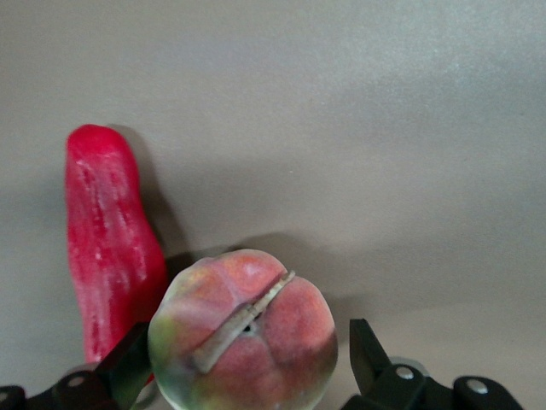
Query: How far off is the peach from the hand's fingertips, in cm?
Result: Estimated at 4.2 cm.
